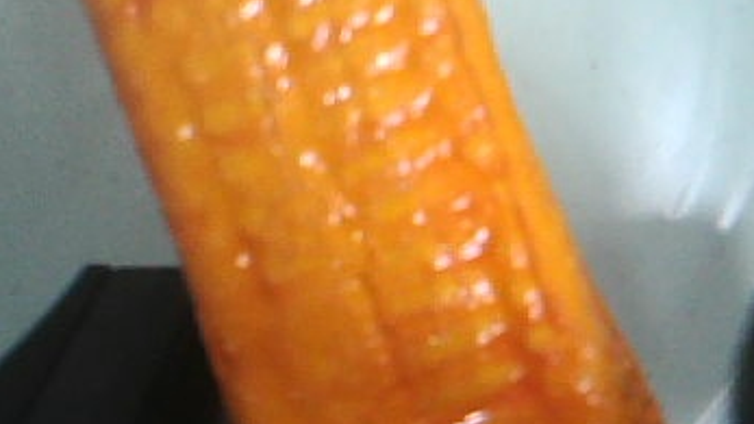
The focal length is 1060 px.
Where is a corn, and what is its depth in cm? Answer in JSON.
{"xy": [446, 416], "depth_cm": 9.2}
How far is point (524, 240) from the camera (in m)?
0.10
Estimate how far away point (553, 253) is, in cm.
9.7
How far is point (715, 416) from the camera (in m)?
0.14
